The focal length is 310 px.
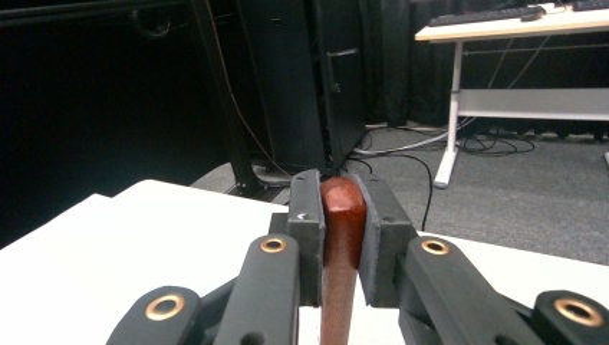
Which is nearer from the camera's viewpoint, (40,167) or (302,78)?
(40,167)

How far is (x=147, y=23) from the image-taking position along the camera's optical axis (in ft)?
3.97

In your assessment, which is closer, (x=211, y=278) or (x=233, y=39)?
(x=211, y=278)

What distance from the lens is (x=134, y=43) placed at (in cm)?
118.3

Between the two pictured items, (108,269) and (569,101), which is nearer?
(108,269)

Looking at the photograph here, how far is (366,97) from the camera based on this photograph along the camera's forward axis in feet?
7.39

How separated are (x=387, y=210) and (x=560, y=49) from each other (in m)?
2.17

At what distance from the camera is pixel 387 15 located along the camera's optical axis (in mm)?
1945

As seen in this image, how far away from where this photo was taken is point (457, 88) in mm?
1701

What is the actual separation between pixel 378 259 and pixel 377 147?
2093 millimetres

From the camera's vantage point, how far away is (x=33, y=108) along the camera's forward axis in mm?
935

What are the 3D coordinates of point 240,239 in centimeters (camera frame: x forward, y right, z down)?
(41.7, -8.5, 9.0)

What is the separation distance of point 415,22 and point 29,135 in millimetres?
2013

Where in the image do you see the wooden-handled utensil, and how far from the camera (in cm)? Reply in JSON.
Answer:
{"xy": [342, 245], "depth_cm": 8.9}

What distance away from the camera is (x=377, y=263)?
7.8 cm

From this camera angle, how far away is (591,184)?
59.16 inches

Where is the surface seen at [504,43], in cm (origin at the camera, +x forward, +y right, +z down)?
(173.0, 112.2, -71.7)

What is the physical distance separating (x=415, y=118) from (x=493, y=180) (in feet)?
2.53
